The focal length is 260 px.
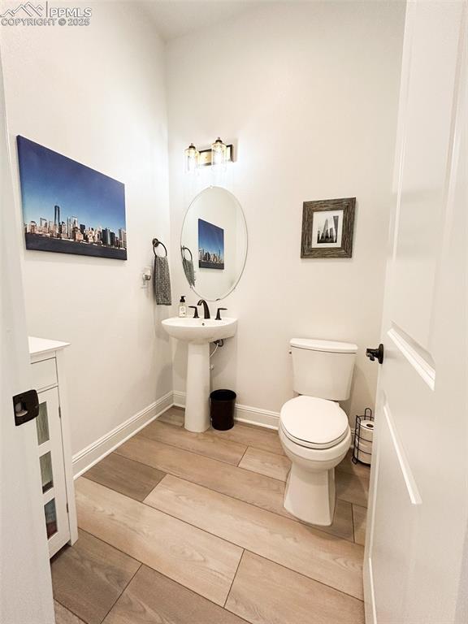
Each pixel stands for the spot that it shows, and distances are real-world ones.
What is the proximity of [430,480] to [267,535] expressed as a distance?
3.79 ft

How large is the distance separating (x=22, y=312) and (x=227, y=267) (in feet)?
5.53

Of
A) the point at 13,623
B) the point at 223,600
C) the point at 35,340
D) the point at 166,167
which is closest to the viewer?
the point at 13,623

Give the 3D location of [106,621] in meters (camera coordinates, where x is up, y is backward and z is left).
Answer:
(-1.09, -0.91, 0.45)

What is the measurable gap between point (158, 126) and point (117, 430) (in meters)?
2.35

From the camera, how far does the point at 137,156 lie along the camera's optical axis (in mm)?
1889

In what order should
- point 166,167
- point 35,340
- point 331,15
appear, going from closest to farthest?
1. point 35,340
2. point 331,15
3. point 166,167

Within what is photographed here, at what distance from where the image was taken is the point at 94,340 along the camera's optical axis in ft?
5.40

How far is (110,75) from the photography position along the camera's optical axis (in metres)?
1.64

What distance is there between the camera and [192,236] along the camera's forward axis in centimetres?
221

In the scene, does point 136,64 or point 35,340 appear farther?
point 136,64

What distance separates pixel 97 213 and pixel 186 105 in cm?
124

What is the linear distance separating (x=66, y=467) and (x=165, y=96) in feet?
8.66

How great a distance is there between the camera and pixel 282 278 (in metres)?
1.93

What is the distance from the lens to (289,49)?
173 cm

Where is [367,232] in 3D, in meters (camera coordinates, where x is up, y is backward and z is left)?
(0.52, -1.69, -0.88)

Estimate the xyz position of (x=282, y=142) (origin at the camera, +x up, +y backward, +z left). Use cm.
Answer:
(120, -182, -34)

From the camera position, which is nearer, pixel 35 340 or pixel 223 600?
pixel 223 600

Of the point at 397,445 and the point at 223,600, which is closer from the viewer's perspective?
the point at 397,445

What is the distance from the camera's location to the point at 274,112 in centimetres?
181

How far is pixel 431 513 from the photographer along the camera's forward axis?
390mm

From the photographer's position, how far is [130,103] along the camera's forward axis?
1794mm

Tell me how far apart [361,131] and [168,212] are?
1.53m
